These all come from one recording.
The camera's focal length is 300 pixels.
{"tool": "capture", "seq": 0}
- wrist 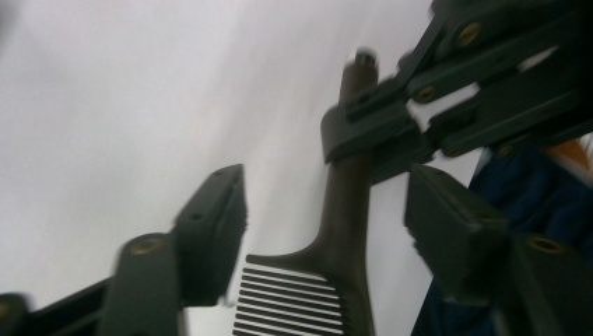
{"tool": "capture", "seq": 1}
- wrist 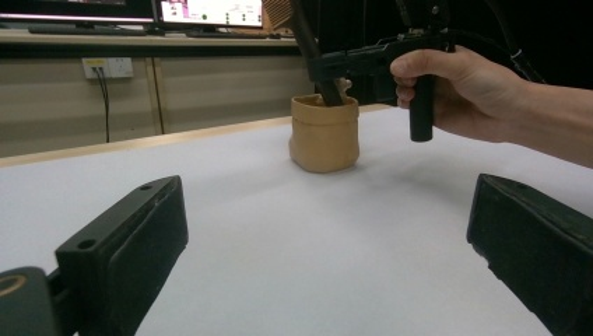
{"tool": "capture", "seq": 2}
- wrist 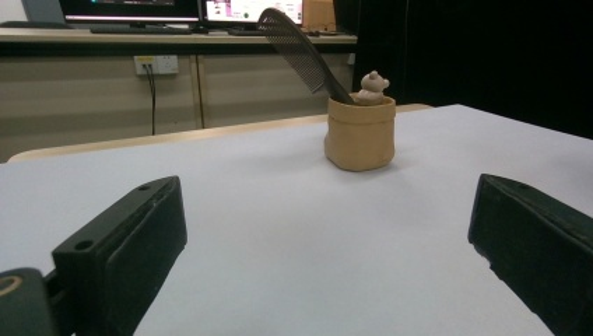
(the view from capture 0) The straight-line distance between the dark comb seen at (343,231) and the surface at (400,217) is 12cm.
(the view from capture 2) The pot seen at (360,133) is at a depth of 33cm.
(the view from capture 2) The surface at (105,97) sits 127cm from the camera.
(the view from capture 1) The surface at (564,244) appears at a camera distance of 6cm.
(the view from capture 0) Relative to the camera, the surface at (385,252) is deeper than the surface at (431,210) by 13cm.
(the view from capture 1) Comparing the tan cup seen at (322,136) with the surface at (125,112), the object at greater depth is the surface at (125,112).
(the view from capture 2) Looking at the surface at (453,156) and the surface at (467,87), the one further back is the surface at (467,87).
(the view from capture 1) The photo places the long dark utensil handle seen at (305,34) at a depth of 31cm.
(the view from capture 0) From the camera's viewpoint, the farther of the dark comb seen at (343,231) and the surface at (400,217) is the surface at (400,217).
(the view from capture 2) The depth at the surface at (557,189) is 33cm.
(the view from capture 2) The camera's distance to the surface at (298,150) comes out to 40cm.
